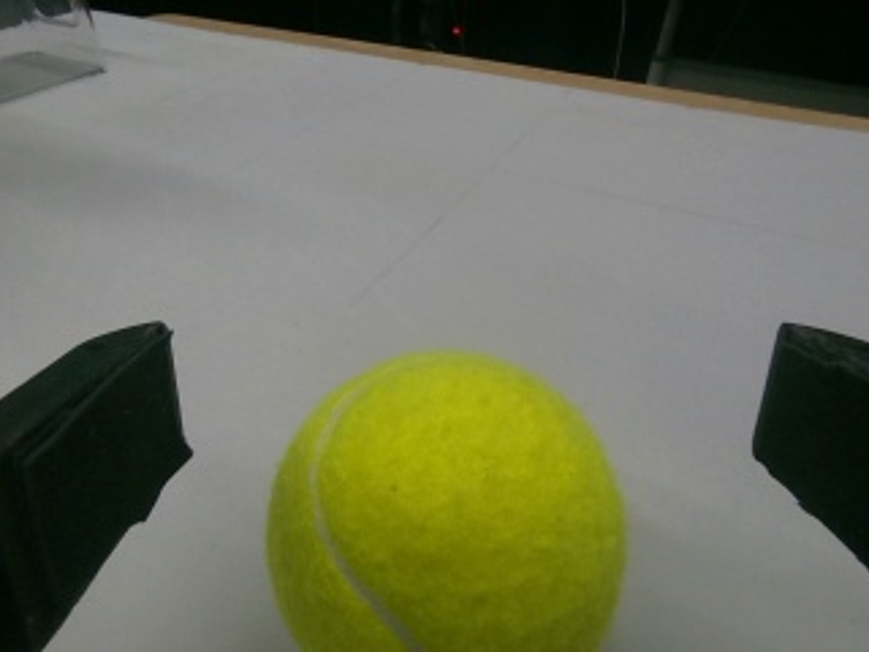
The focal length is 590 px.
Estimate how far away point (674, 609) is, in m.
0.135
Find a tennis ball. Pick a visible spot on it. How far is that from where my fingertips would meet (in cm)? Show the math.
Where the fingertips would meet: pixel (463, 360), depth ≈ 11.2 cm
Tennis ball: pixel (449, 522), depth ≈ 8.2 cm
Ahead = object depth - fingertip depth = 8.2 - 11.2 = -3.0 cm
Right of the fingertips ≈ -0.4 cm
Down from the fingertips ≈ 2.1 cm
Straight-line distance = sqrt(ahead^2 + right^2 + down^2) = sqrt((-3.0)^2 + (-0.4)^2 + 2.1^2) = 3.7 cm
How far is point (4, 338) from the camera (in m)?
0.206
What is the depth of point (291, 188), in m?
0.295
